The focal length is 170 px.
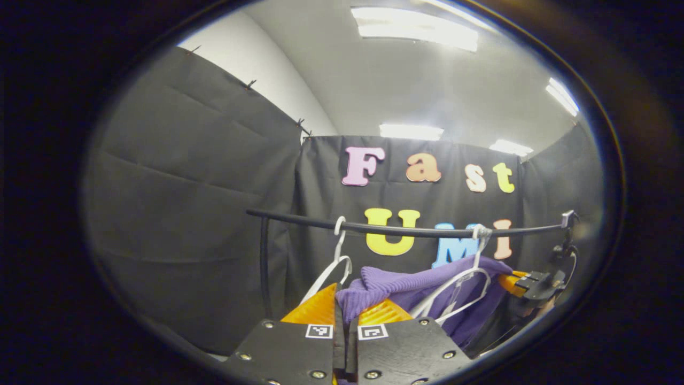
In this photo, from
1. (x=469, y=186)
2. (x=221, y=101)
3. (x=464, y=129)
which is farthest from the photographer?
(x=464, y=129)

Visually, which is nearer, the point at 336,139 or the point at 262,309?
the point at 262,309

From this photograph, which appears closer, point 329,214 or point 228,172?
point 228,172

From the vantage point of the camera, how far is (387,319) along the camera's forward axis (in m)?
0.074

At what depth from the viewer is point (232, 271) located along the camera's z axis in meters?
0.649

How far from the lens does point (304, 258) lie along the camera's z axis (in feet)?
3.054

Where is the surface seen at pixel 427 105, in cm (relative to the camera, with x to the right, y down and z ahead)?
(134.7, -159.1, 206.8)

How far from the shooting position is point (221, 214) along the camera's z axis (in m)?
0.663

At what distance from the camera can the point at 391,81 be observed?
176.9cm

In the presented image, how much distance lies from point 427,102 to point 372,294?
2.858 m

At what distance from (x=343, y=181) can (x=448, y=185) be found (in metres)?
0.708

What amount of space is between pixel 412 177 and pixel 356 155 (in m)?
0.427

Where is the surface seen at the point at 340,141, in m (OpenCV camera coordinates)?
(-0.011, -0.464, 1.237)

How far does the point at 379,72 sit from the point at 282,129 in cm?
164.8

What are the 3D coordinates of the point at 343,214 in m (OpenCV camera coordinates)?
(0.010, 0.130, 1.029)

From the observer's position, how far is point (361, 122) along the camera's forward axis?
2824 mm

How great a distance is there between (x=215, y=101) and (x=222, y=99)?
0.056 m

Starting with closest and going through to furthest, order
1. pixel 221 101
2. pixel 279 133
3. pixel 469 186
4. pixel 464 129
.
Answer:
1. pixel 221 101
2. pixel 469 186
3. pixel 279 133
4. pixel 464 129

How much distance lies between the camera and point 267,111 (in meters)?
1.003

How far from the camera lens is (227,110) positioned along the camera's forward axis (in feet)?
2.240

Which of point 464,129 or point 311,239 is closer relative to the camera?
point 311,239

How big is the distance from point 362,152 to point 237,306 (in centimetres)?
138.5

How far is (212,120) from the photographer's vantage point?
599 mm
